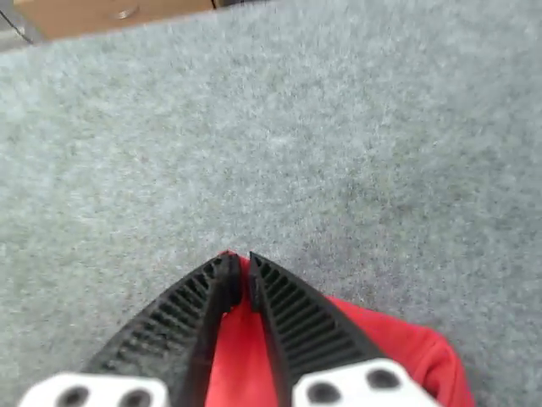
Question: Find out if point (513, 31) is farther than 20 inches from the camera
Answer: No

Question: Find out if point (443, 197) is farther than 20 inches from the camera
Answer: No

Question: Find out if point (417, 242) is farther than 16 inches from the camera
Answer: No

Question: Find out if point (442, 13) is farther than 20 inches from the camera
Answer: No

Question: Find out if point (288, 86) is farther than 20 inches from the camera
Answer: No

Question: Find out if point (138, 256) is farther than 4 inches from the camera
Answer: Yes

